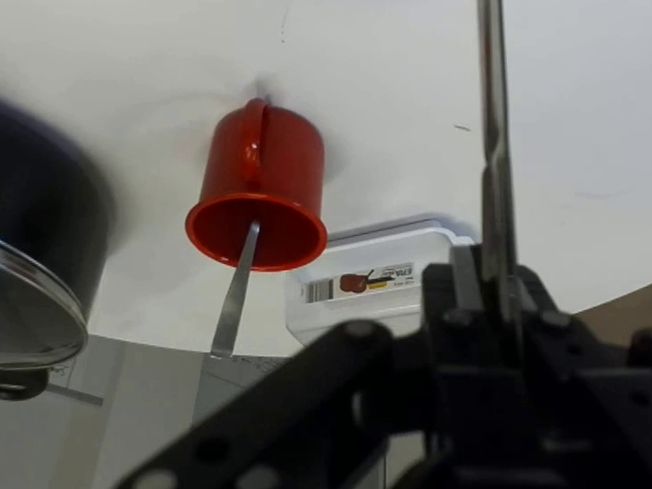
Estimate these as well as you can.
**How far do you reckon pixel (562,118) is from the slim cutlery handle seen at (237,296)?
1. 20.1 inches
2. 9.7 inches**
2.

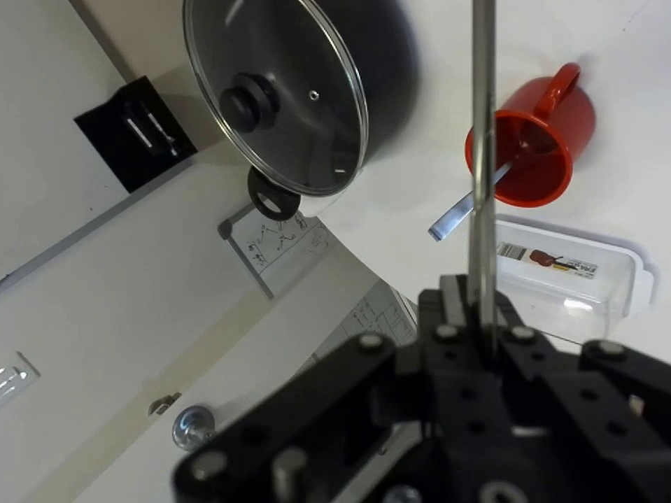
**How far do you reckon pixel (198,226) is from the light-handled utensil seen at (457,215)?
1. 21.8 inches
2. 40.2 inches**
2.

